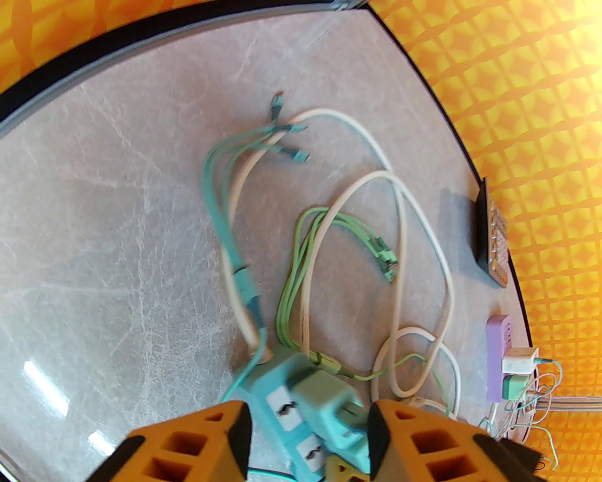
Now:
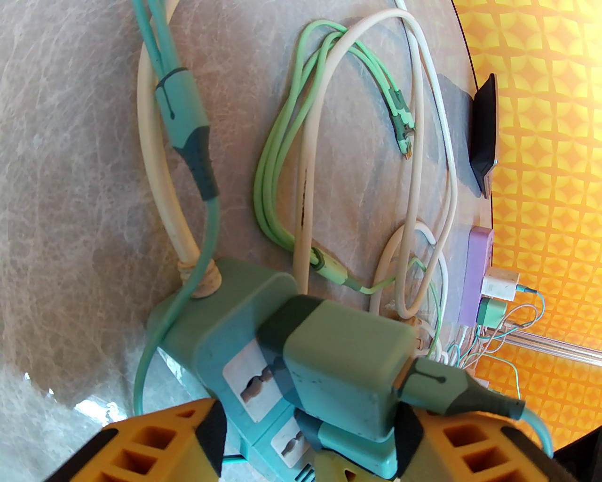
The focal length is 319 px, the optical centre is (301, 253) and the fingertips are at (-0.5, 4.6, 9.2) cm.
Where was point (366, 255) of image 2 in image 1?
[364, 356]
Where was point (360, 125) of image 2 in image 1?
[348, 272]
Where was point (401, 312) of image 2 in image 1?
[396, 392]
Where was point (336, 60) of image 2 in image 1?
[322, 234]
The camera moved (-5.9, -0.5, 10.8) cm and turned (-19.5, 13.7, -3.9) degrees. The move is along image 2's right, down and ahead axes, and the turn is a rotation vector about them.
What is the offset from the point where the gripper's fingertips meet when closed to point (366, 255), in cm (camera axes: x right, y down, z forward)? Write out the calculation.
Match in image 1: (364, 356)
Lens distortion: small
Without the rotation = (364, 356) rotated by (19.5, -13.7, 3.9) degrees = (282, 244)
Disparity in x = 282 − 366 = -84 px
Pixels from centre = 282 − 301 = -19 px
Depth = (focal length × move right − pixels from centre × move ahead) / disparity = (319 × (-5.9) − (-19) × 10.8) / (-84) = (-1882.1 − (-205.2)) / (-84) = -1676.9 / (-84) = 20.0 cm
Right of the camera = (x − centre x) × depth / focal length = (366 − 301) × 20.0 / 319 = 4.1 cm
Down from the camera = (y − centre y) × depth / focal length = (255 − 253) × 20.0 / 319 = 0.1 cm
Offset = (right, down, depth) − fingertips = (4.1, 0.1, 20.0) − (-0.5, 4.6, 9.2) = (4.6, -4.5, 10.8) cm
Would closing now pinch that exact spot? no
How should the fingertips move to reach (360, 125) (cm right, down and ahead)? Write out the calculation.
Match in image 1: (348, 272)
Lens distortion: small
Without the rotation = (348, 272) rotated by (19.5, -13.7, 3.9) degrees = (273, 161)
Disparity in x = 273 − 360 = -87 px
Pixels from centre = 273 − 301 = -28 px
Depth = (focal length × move right − pixels from centre × move ahead) / disparity = (319 × (-5.9) − (-28) × 10.8) / (-87) = (-1882.1 − (-302.4)) / (-87) = -1579.7 / (-87) = 18.2 cm
Right of the camera ≈ 3.6 cm
Down from the camera ≈ -7.9 cm
Offset = (right, down, depth) − fingertips = (3.6, -7.9, 18.2) − (-0.5, 4.6, 9.2) = (4.1, -12.5, 9.0) cm
Would closing now pinch that exact spot? no
